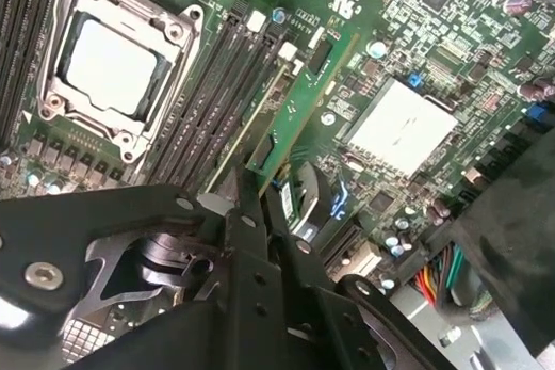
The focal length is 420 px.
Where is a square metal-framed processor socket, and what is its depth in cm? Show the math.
Location: (121, 53)
Edges: (48, 43), (180, 90)
Span in pixels = √((180 − 48)² + (90 − 43)²) = 140 px
True span ≈ 7.7 cm
Depth = focal length × true span / span in pixels = 420 × 7.7 / 140 = 23.1 cm
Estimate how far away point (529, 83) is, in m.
0.224
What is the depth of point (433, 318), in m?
0.261
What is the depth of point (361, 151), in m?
0.251
